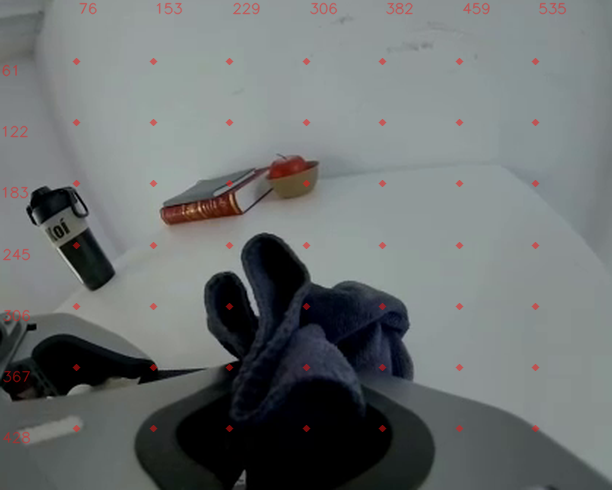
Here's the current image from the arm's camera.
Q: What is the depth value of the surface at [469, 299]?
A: Approximately 15 cm.
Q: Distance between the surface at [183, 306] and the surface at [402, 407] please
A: Approximately 24 cm.
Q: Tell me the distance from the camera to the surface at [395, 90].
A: Approximately 37 cm.
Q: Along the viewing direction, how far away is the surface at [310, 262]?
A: Approximately 24 cm.
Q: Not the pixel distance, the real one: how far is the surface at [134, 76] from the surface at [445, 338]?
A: Approximately 97 cm.
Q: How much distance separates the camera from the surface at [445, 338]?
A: Approximately 13 cm.
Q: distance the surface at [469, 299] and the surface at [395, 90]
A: Approximately 41 cm.
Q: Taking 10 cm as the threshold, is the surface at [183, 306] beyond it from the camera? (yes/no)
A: Yes.
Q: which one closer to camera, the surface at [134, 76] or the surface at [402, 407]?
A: The surface at [402, 407].
